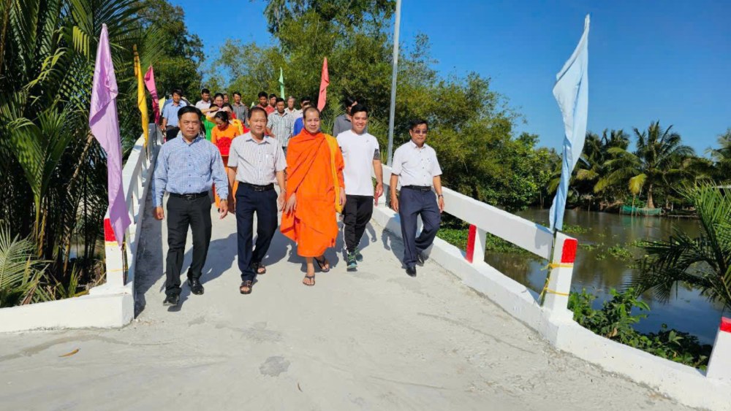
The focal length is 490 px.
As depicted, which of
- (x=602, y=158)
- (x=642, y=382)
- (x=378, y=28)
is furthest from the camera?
(x=602, y=158)

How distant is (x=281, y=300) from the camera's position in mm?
4668

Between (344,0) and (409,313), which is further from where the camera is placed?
(344,0)

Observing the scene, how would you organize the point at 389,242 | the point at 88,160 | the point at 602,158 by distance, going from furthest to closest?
the point at 602,158 > the point at 389,242 > the point at 88,160

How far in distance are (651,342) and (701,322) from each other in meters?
15.3

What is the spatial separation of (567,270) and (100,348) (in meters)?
3.63

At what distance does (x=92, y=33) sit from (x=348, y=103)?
3.23 meters

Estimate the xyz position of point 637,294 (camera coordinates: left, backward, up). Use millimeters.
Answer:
(-2944, -5309, -964)

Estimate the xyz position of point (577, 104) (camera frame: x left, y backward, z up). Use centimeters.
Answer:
(-174, -401, 82)

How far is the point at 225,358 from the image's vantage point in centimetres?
350

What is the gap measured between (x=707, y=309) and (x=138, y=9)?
2127cm

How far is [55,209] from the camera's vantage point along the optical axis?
5480 millimetres

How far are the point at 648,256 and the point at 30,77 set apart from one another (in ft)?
23.7

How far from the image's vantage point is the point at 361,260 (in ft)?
20.0

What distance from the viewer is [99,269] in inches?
243

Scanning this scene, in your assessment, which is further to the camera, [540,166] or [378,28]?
[540,166]

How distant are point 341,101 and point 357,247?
15.6 metres

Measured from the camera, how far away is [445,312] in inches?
182

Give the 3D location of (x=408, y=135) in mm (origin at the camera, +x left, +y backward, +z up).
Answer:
(-1954, -22438, 3207)

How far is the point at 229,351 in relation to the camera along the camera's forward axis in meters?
3.62

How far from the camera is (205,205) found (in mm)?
4441

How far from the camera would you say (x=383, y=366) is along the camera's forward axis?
11.6ft

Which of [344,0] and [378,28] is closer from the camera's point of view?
[378,28]
